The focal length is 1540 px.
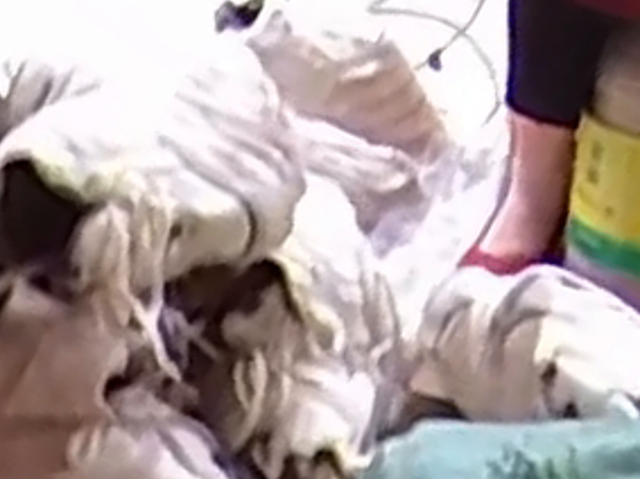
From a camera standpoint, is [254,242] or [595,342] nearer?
[254,242]

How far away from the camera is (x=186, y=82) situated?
1145 mm

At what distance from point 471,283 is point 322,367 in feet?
0.59

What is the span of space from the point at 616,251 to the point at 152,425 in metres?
0.57

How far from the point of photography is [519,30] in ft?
4.87

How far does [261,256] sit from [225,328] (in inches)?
2.93

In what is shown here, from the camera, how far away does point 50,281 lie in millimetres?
1067

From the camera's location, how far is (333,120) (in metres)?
1.77

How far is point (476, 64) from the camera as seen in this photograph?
2.05 meters

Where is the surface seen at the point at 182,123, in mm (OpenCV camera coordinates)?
(-100, -84, 1105)

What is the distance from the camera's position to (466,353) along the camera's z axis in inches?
52.90

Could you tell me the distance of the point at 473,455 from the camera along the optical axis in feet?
2.96

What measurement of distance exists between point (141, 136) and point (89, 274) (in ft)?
0.35

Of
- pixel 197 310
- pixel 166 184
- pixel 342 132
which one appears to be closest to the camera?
pixel 166 184

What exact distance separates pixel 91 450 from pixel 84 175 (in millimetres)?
222

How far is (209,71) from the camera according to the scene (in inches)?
46.07

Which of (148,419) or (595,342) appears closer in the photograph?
(148,419)

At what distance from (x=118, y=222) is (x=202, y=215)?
72 millimetres

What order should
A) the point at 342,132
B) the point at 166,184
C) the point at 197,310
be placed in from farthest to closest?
the point at 342,132 > the point at 197,310 > the point at 166,184

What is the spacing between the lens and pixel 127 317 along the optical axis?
42.21 inches

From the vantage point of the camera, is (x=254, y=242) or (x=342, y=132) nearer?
(x=254, y=242)

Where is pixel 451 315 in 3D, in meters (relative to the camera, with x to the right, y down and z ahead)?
(0.113, 0.065, 1.331)

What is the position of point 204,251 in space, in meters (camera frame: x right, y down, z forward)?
(-0.083, 0.009, 1.105)
